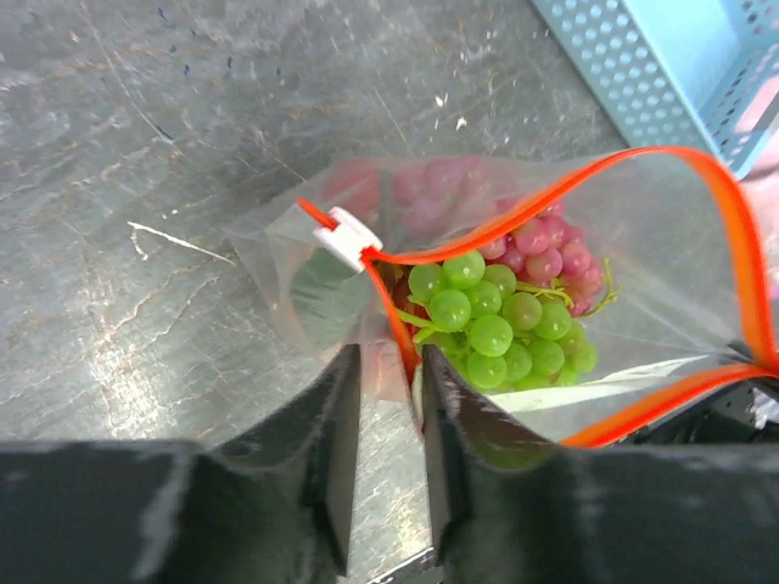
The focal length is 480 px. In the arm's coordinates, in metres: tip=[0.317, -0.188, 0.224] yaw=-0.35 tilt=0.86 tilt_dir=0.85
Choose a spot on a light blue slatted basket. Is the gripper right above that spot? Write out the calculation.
Light blue slatted basket: pixel (650, 73)
Going straight down, the gripper lands at: (277, 293)
Offset right in the image ≈ 0.280 m
Offset up in the image ≈ 0.168 m
Image right, in the arm's axes = (cos(yaw), sin(yaw)) = (cos(-0.35), sin(-0.35)) = (0.939, -0.343)
Image up, in the arm's axes = (-sin(yaw), cos(yaw)) = (0.343, 0.939)
Move = offset right × image right + offset up × image up = 0.280 × (0.939, -0.343) + 0.168 × (0.343, 0.939) = (0.321, 0.062) m
Target = tip + move = (0.317, -0.188) + (0.321, 0.062) = (0.638, -0.126) m
Length of the move = √(0.321² + 0.062²) = 0.327 m
Lined up (within 0.02 m)? 0.327 ≥ 0.02, so no
